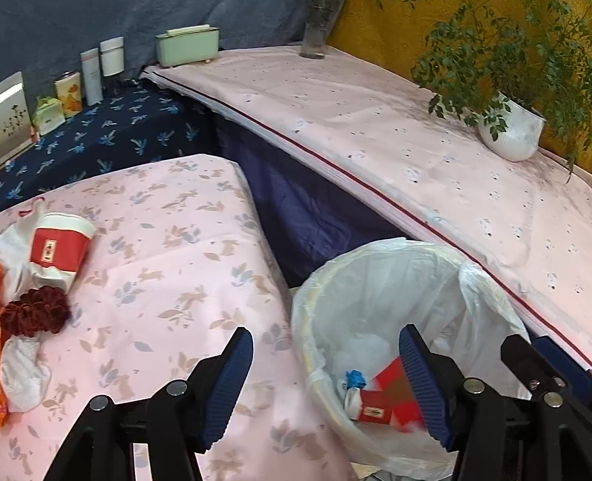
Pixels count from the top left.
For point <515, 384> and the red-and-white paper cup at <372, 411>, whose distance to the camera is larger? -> the red-and-white paper cup at <372, 411>
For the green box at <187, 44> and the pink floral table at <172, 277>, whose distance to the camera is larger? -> the green box
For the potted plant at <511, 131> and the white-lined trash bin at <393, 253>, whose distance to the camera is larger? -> the potted plant
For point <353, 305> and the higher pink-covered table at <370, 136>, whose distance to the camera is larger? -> the higher pink-covered table at <370, 136>
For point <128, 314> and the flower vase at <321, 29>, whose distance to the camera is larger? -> the flower vase at <321, 29>
